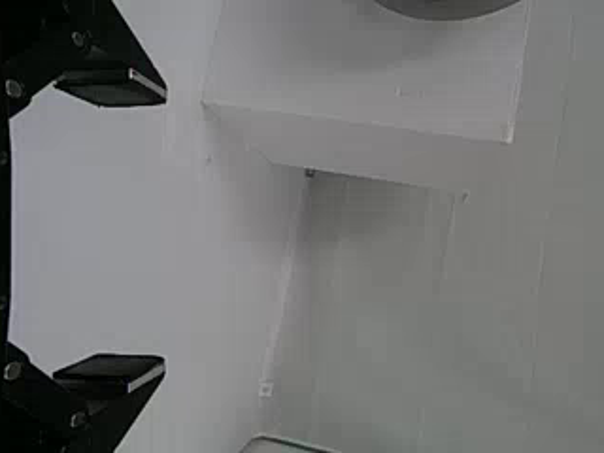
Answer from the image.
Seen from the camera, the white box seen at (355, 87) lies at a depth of 50.9 centimetres.
